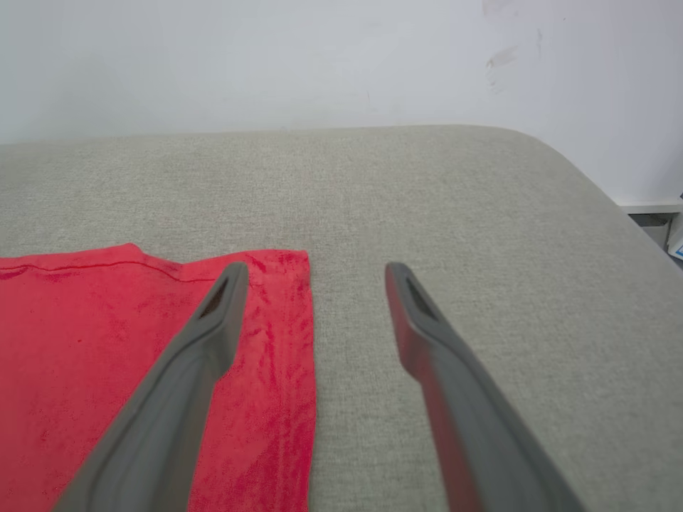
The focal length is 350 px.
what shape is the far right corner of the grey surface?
rounded
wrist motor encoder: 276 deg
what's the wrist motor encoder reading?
276 deg
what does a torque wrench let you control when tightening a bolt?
how much torque is applied
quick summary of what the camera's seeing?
Two dark gripper fingers are held over a grey surface with a red cloth lying on its left side, and there's a pale wall behind.
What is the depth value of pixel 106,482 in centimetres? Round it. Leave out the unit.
5
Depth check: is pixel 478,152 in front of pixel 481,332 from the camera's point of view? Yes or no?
no
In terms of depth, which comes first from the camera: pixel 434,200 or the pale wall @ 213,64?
pixel 434,200
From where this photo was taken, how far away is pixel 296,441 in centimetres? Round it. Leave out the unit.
16
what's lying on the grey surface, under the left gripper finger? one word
cloth
